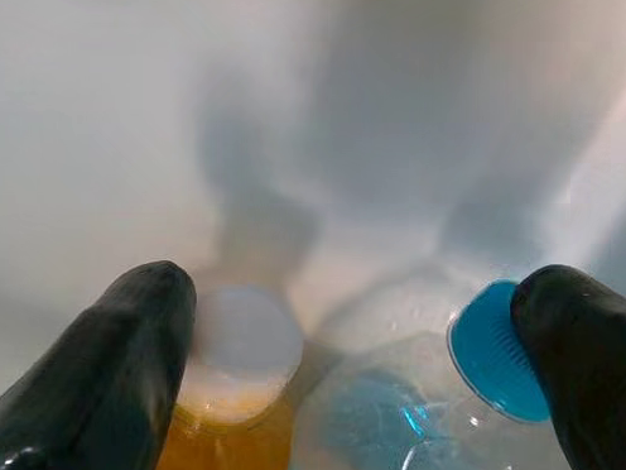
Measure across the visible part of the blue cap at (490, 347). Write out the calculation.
True size ≈ 2.4 cm
Endpoints: (478, 295), (508, 416)
Apparent size = √((508 − 478)² + (416 − 295)²) = 125 px
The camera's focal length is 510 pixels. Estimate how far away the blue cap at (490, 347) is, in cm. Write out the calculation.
Distance = focal length × true size / apparent size = 510 × 2.4 / 125 = 9.8 cm
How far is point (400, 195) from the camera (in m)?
0.126
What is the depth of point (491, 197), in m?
0.123
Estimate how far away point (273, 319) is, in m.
0.110
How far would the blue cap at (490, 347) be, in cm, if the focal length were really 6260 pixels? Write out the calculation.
Distance = focal length × true size / apparent size = 6260 × 2.4 / 125 = 120.2 cm
